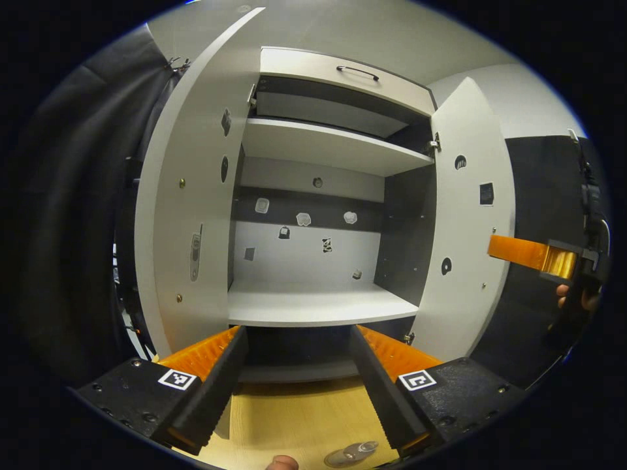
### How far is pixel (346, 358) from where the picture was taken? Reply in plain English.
From the lens, pixel (346, 358) is about 501 mm away.

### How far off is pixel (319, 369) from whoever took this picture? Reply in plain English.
The distance from the camera to pixel (319, 369) is 444 mm.

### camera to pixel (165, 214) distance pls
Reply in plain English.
Pixel (165, 214) sits 114 mm from the camera.

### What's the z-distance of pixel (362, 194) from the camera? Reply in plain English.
The range from the camera to pixel (362, 194) is 699 mm.

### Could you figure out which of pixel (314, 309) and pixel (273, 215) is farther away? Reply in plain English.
Depth comparison of pixel (314, 309) and pixel (273, 215): the farther is pixel (273, 215).

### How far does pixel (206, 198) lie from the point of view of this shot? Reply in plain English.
The camera's distance to pixel (206, 198) comes out to 208 mm.

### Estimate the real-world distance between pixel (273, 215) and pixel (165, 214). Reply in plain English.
The Euclidean distance from pixel (273, 215) to pixel (165, 214) measures 548 mm.

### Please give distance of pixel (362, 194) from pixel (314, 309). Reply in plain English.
The distance of pixel (362, 194) from pixel (314, 309) is about 457 mm.

